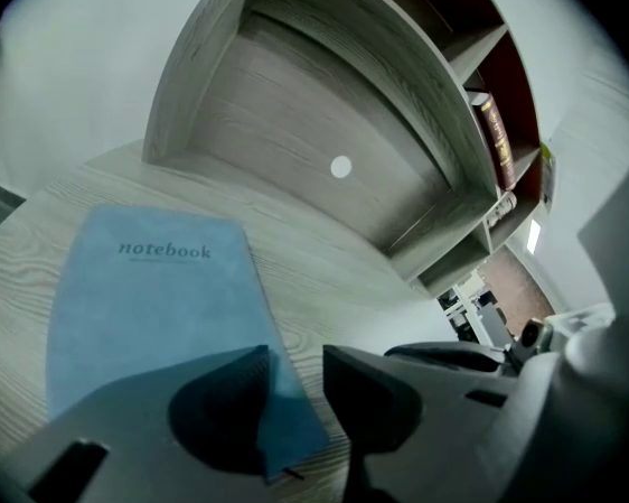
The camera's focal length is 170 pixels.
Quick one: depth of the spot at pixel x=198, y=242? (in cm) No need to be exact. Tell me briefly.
Roughly 13 centimetres from the viewpoint.

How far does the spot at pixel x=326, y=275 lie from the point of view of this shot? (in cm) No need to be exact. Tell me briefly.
The depth is 23 centimetres.

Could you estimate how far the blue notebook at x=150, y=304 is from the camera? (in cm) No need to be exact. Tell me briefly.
Depth: 7 centimetres.

